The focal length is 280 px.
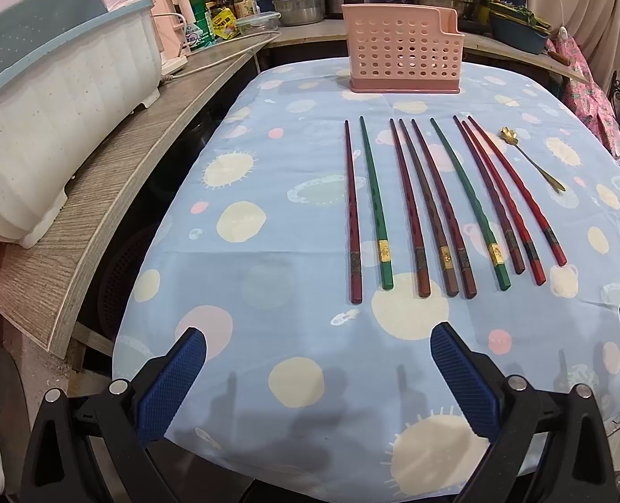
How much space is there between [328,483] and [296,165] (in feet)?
0.925

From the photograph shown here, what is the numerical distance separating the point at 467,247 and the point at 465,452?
153 mm

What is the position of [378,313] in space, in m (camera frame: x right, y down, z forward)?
(0.047, 0.042, 0.181)

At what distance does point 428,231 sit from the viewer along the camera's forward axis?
0.211 metres

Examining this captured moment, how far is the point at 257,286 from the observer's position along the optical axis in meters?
0.207

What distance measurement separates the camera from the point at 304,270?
209 millimetres

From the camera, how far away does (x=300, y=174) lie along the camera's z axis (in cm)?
27.3

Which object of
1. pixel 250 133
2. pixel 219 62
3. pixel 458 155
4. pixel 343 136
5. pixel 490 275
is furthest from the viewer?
pixel 219 62

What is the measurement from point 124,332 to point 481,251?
31.2 cm

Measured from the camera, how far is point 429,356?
15.7 centimetres

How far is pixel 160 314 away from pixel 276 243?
0.118 m

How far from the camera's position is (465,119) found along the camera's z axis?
299 mm

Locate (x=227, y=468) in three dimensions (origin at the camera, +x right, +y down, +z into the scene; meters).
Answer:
(-0.055, 0.142, 0.132)

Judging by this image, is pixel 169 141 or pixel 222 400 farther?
pixel 169 141

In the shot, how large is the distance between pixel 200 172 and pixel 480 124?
371 mm

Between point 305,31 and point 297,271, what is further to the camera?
point 305,31

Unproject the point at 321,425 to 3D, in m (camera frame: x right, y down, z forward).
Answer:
(0.006, 0.105, 0.142)

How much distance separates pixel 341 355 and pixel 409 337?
0.153ft

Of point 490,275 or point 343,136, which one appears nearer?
point 490,275

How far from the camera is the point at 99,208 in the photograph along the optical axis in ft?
0.656

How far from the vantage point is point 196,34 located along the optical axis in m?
0.602

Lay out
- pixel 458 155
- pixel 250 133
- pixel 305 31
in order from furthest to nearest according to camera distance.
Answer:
pixel 305 31
pixel 250 133
pixel 458 155

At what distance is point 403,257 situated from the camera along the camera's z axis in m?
0.202
